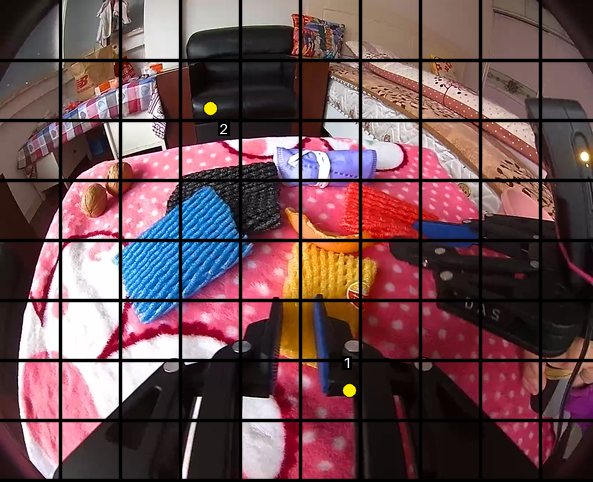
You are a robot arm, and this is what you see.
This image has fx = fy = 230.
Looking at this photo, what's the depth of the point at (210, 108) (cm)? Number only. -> 96.1
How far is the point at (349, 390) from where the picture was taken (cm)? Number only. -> 6.3
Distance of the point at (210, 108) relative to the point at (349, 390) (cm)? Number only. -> 125.7
